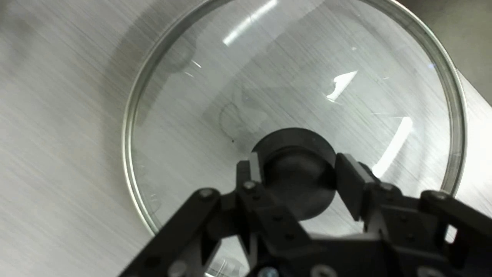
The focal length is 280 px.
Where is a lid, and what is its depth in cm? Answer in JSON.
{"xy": [333, 67], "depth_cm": 22.9}
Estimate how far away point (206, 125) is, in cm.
24.6
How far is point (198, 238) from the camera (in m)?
0.097
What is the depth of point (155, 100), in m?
0.240
